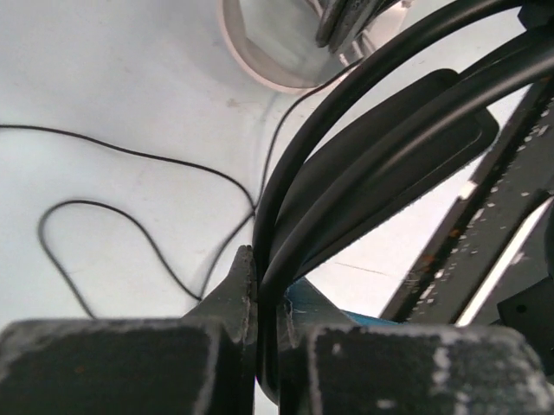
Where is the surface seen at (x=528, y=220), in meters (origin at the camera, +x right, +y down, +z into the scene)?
(0.275, 0.014, 0.406)

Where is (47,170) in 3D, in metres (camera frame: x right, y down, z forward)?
(-0.264, -0.042, 0.422)

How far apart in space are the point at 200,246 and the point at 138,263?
0.073 metres

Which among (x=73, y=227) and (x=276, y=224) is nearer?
(x=276, y=224)

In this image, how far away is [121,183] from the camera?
0.420m

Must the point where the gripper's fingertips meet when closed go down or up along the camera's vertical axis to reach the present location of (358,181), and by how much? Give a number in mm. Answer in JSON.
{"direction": "up", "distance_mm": 23}

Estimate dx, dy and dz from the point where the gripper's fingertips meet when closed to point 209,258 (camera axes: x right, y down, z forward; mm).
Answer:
(-72, 39, 268)

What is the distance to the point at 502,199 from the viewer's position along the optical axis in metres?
0.408

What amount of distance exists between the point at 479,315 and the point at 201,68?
41.4 centimetres

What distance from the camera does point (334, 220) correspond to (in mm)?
84

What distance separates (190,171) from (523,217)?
371mm

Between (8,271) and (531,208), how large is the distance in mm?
593

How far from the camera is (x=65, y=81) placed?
0.423 meters

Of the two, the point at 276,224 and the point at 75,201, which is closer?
the point at 276,224

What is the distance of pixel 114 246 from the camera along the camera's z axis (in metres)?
0.420

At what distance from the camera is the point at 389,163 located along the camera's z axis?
0.076 meters

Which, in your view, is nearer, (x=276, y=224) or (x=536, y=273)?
(x=276, y=224)

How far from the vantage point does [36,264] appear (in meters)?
0.422

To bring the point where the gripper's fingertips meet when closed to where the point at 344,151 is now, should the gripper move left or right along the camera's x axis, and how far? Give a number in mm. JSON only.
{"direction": "right", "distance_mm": 20}

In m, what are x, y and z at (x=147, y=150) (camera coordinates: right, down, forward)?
(-0.147, -0.064, 0.420)

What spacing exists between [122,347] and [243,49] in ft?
1.241

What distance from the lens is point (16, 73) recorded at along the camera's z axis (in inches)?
16.70

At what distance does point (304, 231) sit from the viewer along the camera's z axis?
0.087m

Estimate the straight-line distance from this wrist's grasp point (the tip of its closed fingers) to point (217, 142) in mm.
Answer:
291

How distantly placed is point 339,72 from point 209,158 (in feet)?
0.559
